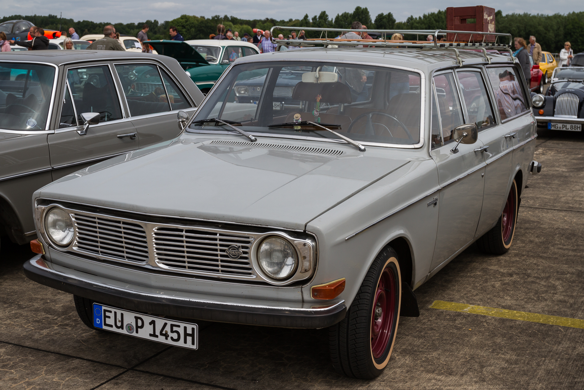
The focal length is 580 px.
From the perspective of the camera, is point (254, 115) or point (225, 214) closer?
point (225, 214)

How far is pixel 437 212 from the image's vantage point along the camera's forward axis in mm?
3705

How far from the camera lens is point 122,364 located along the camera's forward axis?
344 cm

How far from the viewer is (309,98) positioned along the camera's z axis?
4082 mm

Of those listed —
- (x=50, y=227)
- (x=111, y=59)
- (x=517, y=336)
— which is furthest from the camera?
(x=111, y=59)

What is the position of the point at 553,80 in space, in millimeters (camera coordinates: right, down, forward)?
(6445, -2817, 14297)

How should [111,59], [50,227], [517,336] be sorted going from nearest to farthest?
[50,227] → [517,336] → [111,59]

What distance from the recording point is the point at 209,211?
2756 millimetres

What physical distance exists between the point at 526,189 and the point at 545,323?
4.62 metres

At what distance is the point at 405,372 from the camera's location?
3.35m

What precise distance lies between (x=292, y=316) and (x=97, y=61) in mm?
3969

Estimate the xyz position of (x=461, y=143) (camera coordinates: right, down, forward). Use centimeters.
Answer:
(120, -36, 411)

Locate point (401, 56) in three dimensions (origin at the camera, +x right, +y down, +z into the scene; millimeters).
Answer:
(787, -994, 4168)

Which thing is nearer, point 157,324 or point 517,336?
point 157,324

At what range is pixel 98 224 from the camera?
304 centimetres

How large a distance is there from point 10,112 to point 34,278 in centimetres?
241

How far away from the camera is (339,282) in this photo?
8.95ft

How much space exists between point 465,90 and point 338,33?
20045mm

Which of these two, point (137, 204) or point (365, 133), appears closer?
point (137, 204)

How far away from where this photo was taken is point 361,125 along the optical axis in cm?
388

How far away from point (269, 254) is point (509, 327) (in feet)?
6.92

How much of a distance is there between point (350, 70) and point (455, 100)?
0.87 metres

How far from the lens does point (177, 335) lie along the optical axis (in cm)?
295
